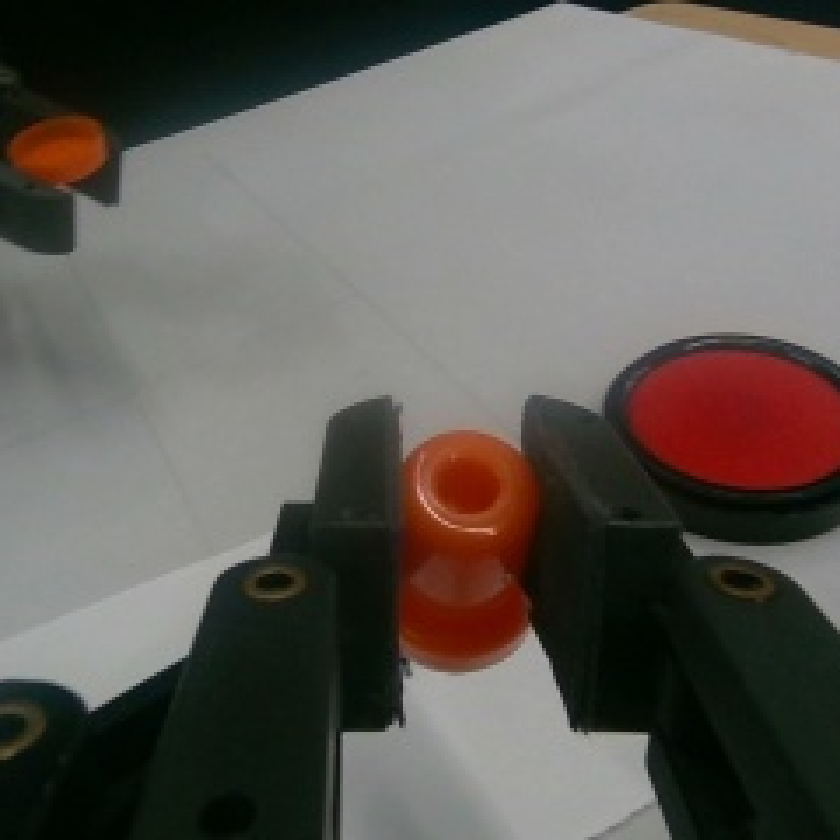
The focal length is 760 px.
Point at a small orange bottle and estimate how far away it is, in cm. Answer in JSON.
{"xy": [467, 540], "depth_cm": 9.0}
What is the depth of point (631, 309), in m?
0.260
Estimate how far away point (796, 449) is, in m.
0.187
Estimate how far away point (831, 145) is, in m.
0.325
